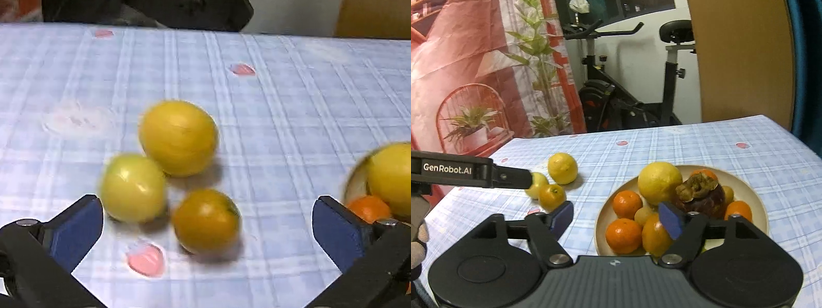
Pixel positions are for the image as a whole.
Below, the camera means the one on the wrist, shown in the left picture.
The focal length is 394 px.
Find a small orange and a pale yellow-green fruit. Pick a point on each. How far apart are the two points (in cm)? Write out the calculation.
Small orange: at (207, 221), depth ~ 23.7 cm
Pale yellow-green fruit: at (133, 187), depth ~ 24.7 cm
Difference in the image plane ~ 5.1 cm
Depth difference = 24.7 - 23.7 = 1.0 cm
Total distance = sqrt(difference in the image plane**2 + depth difference**2) = sqrt(5.1**2 + 1.0**2) = 5.2 cm
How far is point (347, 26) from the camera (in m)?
0.675
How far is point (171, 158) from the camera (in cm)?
28.2
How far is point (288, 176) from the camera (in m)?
0.321
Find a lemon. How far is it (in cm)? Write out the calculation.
Pixel: (178, 137)
Edges: (149, 107), (210, 166)
Apparent size = sqrt((210 - 149)**2 + (166 - 107)**2) = 85 px
Physical size ~ 6.5 cm
Distance from the camera = focal length * physical size / apparent size = 394 * 6.5 / 85 = 30.1 cm
